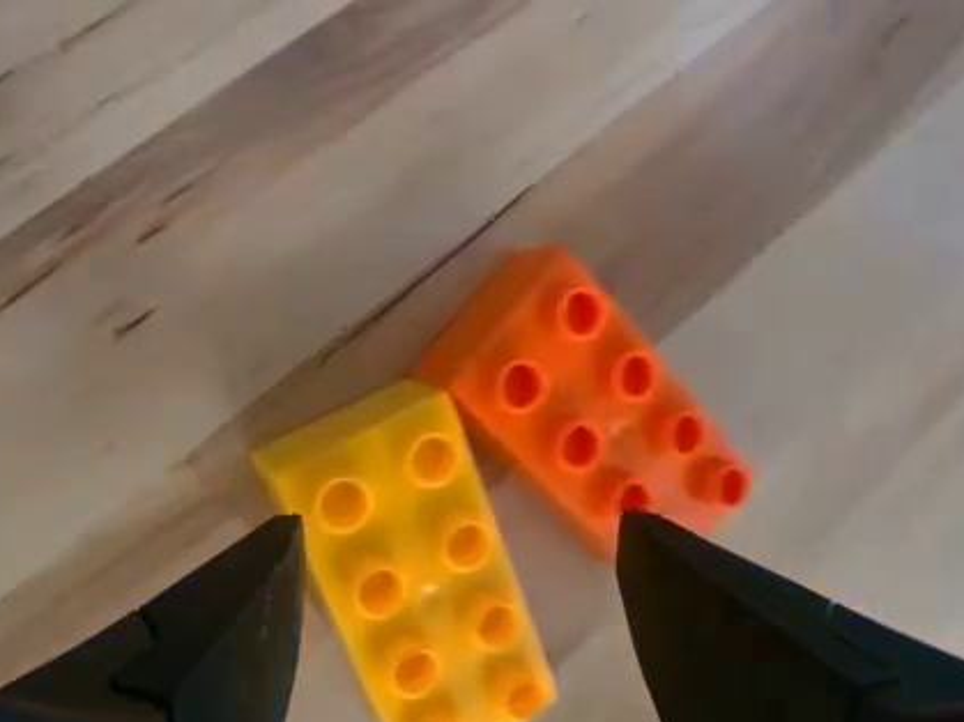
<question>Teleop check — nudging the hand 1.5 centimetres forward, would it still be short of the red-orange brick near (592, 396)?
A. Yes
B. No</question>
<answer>A</answer>
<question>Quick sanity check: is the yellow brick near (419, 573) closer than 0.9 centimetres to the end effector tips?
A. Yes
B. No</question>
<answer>B</answer>
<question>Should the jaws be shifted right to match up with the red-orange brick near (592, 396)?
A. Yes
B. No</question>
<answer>A</answer>
